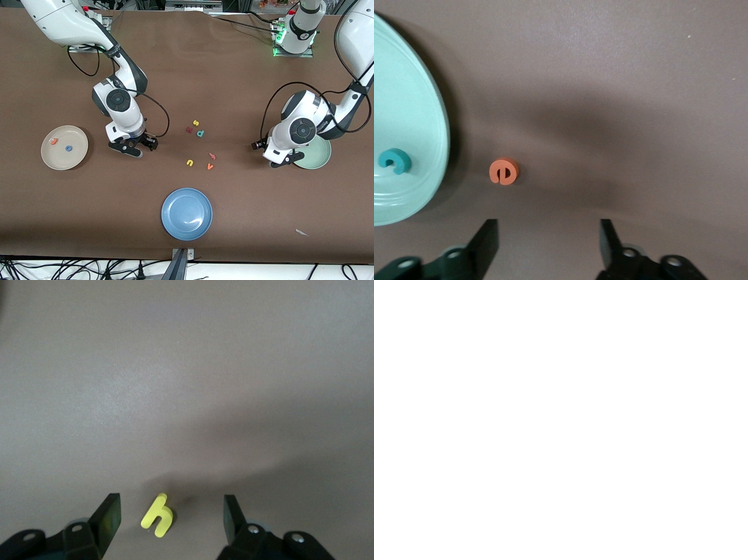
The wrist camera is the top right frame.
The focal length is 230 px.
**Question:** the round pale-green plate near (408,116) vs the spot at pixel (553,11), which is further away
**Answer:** the round pale-green plate near (408,116)

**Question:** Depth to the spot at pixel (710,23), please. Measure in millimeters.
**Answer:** approx. 161 millimeters

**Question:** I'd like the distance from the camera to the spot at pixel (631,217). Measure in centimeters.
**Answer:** approx. 21.5 centimeters

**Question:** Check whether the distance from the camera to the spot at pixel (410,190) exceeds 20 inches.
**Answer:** no

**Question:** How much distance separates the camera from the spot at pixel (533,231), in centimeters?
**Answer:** approx. 22.9 centimeters

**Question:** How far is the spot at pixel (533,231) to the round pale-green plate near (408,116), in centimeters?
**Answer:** approx. 15.8 centimeters

